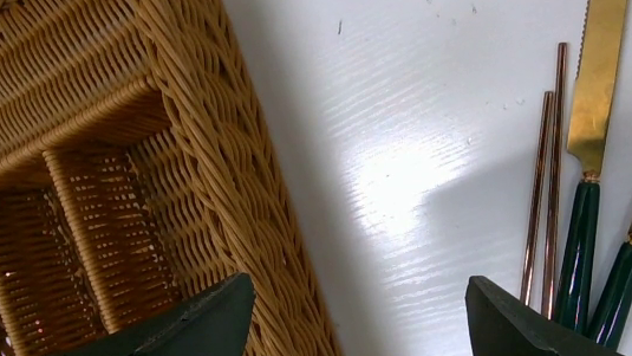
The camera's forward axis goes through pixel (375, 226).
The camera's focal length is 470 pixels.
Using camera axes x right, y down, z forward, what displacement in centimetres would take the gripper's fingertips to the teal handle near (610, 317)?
11.1, 2.2, 5.7
